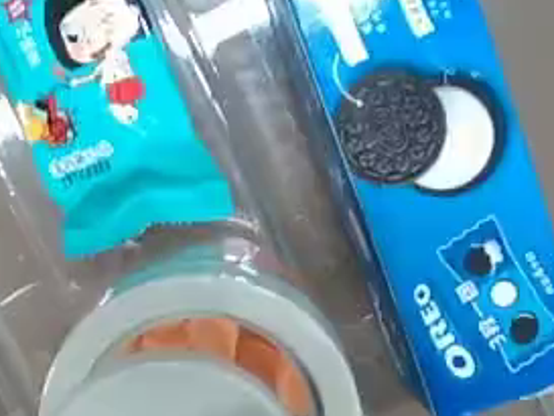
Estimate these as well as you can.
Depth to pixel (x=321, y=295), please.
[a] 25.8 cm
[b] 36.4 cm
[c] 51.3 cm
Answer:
[b]
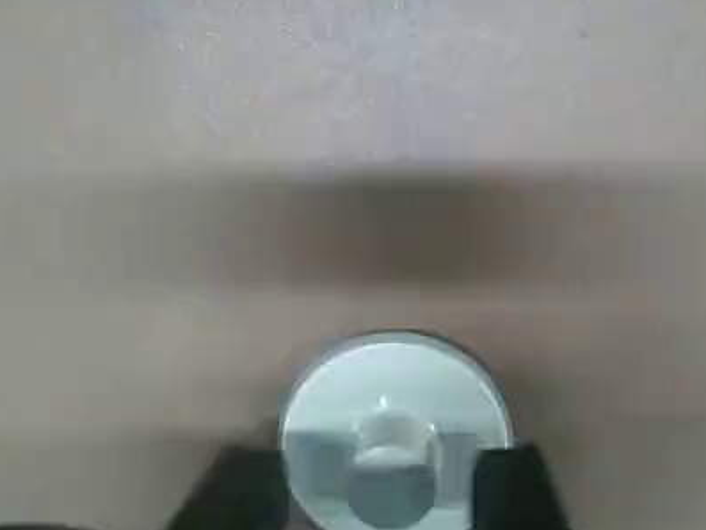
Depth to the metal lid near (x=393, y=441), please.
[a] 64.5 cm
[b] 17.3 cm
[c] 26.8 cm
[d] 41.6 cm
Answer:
[b]
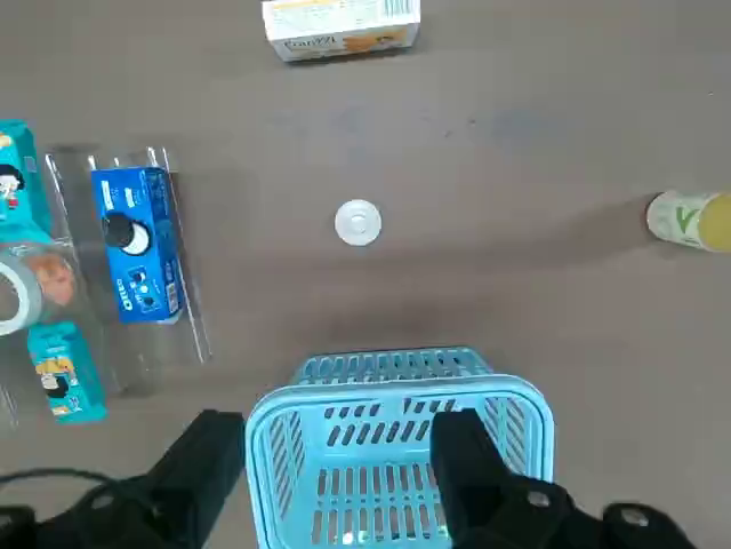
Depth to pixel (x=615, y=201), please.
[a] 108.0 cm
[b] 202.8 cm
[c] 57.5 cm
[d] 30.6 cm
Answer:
[c]
